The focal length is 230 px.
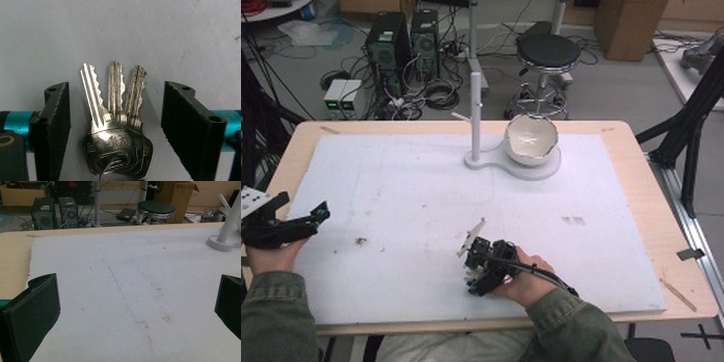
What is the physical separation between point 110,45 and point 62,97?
0.043 metres

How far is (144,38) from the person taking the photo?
0.381ft

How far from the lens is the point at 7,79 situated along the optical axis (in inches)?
4.16

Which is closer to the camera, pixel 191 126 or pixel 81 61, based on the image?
pixel 191 126

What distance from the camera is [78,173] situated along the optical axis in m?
0.107

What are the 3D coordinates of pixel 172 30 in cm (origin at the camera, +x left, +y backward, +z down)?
(-2.6, -11.9, -3.0)

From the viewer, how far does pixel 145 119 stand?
0.113 meters

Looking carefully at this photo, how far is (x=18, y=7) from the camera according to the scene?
0.356 ft

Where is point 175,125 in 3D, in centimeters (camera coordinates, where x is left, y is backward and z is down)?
(-2.0, -8.7, 1.3)

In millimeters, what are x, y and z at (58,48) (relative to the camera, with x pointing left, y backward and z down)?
(31, -110, -21)

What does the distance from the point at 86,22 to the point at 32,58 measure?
33 mm

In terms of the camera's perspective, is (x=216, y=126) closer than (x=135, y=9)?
Yes

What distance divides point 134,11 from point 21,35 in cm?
5.8

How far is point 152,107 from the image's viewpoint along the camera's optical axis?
0.114 metres

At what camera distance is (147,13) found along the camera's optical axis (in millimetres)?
117

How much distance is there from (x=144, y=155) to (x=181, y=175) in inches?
0.90

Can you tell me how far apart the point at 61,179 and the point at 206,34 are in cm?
10.2

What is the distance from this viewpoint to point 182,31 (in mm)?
119

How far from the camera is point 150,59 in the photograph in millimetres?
116

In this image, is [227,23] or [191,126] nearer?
[191,126]
